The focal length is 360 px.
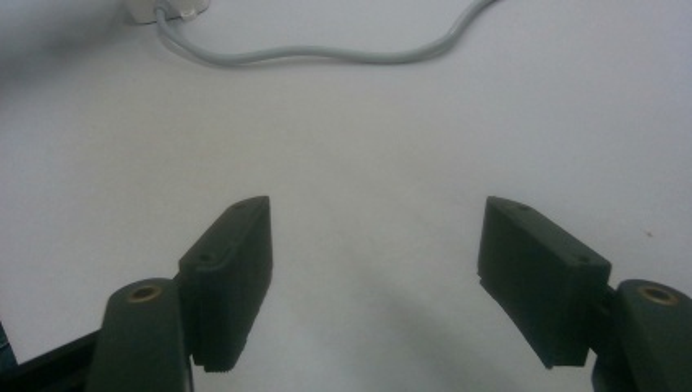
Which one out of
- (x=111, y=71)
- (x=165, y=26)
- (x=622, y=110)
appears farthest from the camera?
(x=165, y=26)

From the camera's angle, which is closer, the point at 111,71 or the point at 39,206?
the point at 39,206

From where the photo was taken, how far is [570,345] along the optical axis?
7.2 centimetres

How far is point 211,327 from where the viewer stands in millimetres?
70

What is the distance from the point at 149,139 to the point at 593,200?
256 millimetres

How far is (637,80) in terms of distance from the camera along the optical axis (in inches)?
8.34

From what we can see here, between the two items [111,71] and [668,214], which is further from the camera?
[111,71]

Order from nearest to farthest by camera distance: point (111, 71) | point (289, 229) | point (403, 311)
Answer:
point (403, 311), point (289, 229), point (111, 71)

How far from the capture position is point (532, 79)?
22.2cm

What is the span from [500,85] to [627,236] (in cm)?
11.2

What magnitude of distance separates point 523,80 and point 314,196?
15.1 centimetres

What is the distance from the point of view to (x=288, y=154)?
0.21m

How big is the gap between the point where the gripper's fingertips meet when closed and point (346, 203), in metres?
0.07

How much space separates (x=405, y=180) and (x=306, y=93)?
9.7 cm

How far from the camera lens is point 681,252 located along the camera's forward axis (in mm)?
151

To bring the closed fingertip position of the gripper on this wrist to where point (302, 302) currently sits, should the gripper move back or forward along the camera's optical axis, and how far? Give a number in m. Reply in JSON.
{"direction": "forward", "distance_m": 0.043}

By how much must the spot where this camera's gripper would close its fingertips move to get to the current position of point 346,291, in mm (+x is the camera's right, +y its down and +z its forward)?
(-8, 36, 43)

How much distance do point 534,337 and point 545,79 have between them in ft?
0.64

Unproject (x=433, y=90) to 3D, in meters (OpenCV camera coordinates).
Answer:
(0.056, -0.067, 0.225)

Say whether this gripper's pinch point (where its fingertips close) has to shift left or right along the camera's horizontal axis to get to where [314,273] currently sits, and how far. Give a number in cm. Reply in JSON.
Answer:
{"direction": "left", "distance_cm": 2.3}

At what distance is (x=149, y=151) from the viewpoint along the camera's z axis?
0.730 feet

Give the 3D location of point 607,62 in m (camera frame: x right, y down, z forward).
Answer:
(0.167, -0.084, 0.223)

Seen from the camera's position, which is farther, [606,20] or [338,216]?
[606,20]

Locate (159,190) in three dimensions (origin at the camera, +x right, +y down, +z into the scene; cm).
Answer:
(-10.6, -0.3, 20.2)

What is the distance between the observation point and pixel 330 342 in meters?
0.14

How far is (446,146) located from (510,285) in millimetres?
122

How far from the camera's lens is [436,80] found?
230 mm
